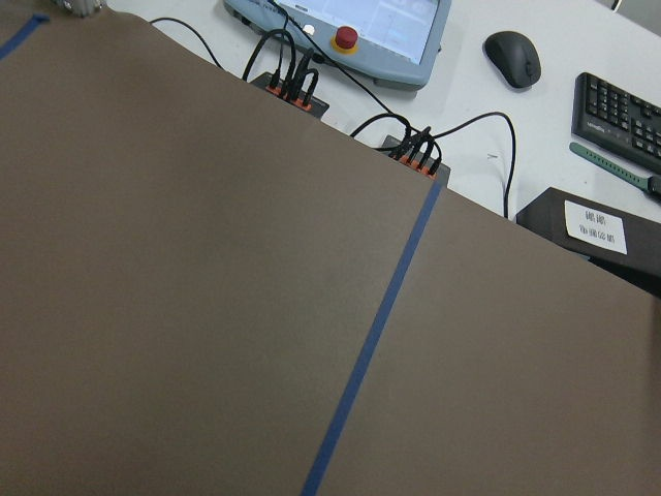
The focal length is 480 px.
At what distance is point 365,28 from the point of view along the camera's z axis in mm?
660

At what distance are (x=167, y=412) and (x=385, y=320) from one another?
18.0 centimetres

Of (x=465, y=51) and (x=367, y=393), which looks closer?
(x=367, y=393)

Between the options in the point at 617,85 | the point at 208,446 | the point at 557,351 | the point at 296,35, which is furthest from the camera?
the point at 617,85

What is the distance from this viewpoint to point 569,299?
1.496 ft

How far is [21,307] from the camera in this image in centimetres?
33.1

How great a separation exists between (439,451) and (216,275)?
0.218 meters

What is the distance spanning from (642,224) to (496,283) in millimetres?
269

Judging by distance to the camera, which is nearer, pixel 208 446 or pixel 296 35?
pixel 208 446

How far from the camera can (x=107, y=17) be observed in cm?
45.7

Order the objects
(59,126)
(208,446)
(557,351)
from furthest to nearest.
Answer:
1. (557,351)
2. (59,126)
3. (208,446)

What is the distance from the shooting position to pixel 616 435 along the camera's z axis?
40.7cm

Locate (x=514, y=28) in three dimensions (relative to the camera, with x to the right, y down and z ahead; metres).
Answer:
(0.307, -0.366, 0.801)

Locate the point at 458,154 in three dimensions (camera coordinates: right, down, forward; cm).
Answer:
(17.0, -12.4, 64.2)

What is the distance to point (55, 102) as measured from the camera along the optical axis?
40.5 cm

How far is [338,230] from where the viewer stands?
16.65 inches

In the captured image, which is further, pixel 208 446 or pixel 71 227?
pixel 71 227

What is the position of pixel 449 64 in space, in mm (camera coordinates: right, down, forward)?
(177, -274, 719)

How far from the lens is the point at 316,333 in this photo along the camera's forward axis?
1.239ft

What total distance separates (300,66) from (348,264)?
9.96 inches

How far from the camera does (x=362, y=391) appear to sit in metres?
0.368

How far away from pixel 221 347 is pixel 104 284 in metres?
0.097

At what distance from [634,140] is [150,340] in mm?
738
